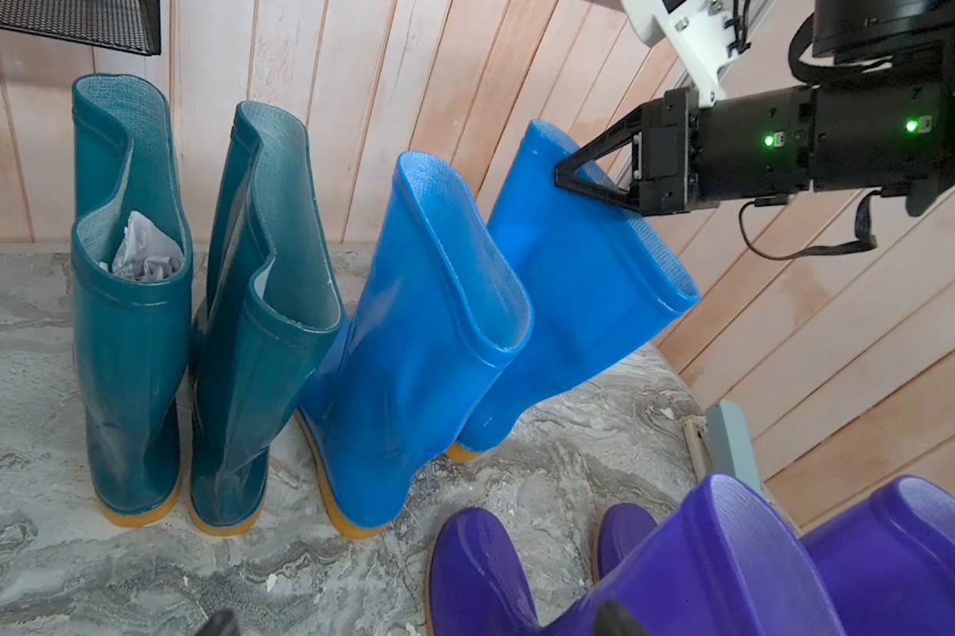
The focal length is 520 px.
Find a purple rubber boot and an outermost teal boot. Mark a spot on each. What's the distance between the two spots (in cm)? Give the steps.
Purple rubber boot: at (717, 582), depth ≈ 21.5 cm
Outermost teal boot: at (128, 314), depth ≈ 22.4 cm
Gap in the image plane ≈ 26.9 cm
Depth gap = 22.4 - 21.5 = 0.9 cm
Straight-line distance = sqrt(gap in the image plane^2 + depth gap^2) = sqrt(26.9^2 + 0.9^2) = 26.9 cm
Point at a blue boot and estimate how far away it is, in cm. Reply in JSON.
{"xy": [433, 333], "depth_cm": 29.7}
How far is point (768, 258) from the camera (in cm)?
72.6
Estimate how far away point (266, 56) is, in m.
0.531
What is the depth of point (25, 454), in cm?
40.7
